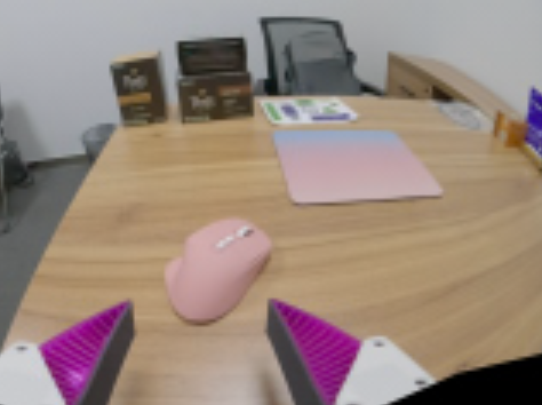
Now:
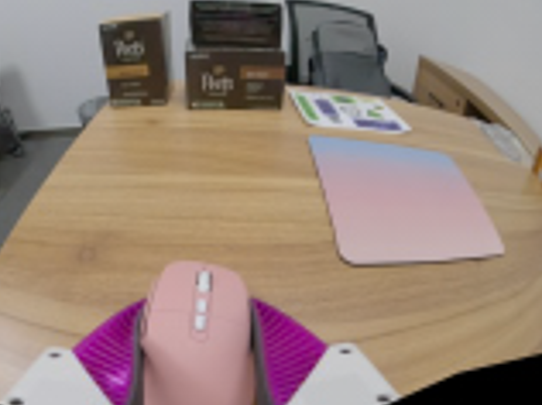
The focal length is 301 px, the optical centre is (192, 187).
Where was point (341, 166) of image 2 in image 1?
[295, 149]
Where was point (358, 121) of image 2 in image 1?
[314, 117]
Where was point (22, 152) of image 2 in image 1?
[31, 181]
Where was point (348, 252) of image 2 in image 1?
[297, 197]
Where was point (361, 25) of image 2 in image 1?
[330, 33]
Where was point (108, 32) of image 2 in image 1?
[117, 70]
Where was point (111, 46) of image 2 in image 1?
[121, 80]
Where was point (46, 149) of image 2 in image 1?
[54, 176]
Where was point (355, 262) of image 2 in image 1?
[302, 202]
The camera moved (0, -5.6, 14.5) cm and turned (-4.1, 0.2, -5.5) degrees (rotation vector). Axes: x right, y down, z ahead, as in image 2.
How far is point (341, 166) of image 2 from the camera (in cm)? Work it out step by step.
Same point in image 1: (295, 149)
Lens distortion: too large to triangulate
Depth by eye ~ 32.8 cm
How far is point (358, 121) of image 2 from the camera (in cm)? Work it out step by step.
Same point in image 1: (314, 117)
Lens distortion: too large to triangulate
Depth by eye ~ 42.3 cm
